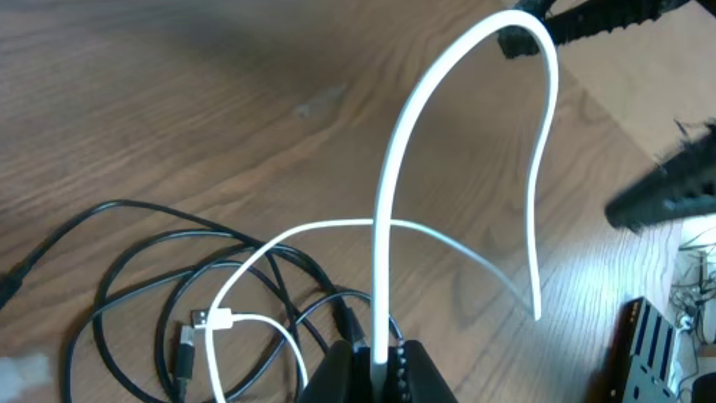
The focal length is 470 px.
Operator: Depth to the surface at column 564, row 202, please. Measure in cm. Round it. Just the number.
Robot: 61
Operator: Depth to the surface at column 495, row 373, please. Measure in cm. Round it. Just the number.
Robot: 43
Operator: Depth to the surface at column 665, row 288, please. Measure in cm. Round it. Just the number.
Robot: 63
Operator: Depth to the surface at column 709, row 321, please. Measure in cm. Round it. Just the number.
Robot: 215
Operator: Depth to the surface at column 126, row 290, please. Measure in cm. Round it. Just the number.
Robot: 32
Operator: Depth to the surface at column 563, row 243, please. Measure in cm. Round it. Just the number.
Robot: 57
